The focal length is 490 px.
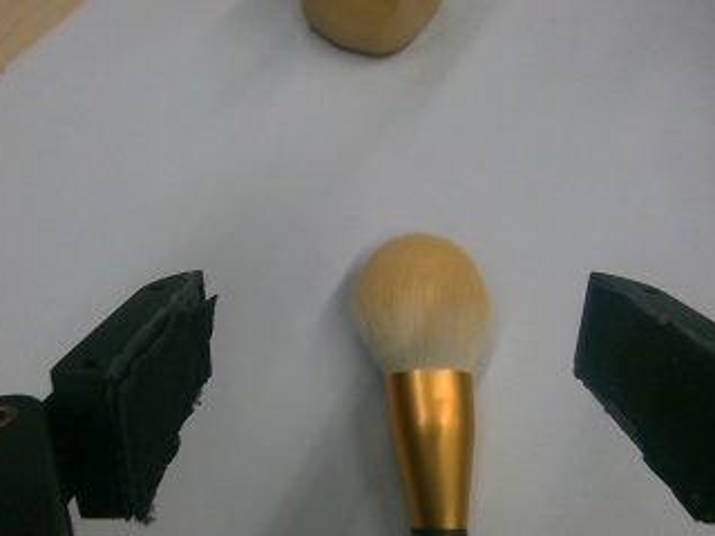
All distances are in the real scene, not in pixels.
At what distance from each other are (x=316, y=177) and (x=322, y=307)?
63mm

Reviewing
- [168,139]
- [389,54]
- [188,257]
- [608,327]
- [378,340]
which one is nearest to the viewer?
[608,327]

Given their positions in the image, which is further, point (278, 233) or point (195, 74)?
point (195, 74)

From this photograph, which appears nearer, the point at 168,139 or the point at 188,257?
the point at 188,257

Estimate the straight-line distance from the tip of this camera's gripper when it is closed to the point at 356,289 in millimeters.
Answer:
55

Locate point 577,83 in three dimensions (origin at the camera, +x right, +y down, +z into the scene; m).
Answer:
(0.112, -0.094, 0.248)

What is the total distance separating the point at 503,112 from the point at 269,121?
115mm

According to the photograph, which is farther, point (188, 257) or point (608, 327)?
point (188, 257)

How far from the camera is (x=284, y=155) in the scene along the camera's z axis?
0.738 feet

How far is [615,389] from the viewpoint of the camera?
7.7 centimetres

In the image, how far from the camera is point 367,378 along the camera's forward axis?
0.586ft

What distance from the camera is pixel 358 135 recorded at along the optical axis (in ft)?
0.76

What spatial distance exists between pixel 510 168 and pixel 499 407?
0.358ft

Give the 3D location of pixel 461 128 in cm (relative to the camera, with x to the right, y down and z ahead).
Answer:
(5.0, -6.7, 23.4)

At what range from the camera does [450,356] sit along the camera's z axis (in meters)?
0.16

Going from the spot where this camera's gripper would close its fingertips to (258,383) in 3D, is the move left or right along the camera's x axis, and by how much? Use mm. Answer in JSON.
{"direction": "left", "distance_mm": 44}

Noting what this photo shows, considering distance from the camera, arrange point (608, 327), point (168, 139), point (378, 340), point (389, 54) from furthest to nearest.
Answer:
point (389, 54) > point (168, 139) > point (378, 340) > point (608, 327)

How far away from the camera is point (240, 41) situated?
0.26m

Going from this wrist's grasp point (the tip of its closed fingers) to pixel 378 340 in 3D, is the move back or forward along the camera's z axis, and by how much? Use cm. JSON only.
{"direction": "forward", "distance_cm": 4.6}

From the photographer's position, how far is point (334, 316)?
0.622 feet

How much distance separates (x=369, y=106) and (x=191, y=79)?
9.3 cm

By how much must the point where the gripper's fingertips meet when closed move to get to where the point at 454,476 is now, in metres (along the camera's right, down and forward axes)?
(0.021, 0.056, 0.033)

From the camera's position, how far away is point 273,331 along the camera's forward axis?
0.610ft

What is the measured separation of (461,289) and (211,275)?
0.10 meters

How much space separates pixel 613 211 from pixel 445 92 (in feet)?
0.32

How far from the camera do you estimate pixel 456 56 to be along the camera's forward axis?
256mm

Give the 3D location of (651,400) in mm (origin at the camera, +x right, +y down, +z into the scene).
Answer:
(42, 19, 69)
